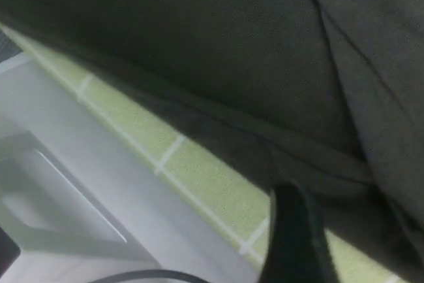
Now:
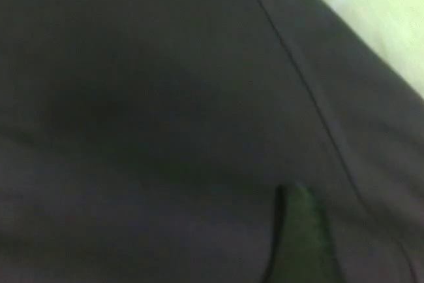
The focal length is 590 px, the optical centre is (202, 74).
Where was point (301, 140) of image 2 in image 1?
out of view
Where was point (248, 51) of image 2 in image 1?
out of view
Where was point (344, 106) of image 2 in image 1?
out of view
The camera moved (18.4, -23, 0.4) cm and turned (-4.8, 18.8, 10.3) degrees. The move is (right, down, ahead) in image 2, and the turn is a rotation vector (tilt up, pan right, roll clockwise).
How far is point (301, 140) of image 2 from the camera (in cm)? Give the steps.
Same point in image 1: out of view, so can't triangulate
Depth by eye: about 21.5 cm
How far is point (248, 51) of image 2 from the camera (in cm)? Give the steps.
Same point in image 1: out of view, so can't triangulate
Depth by eye: about 21.0 cm
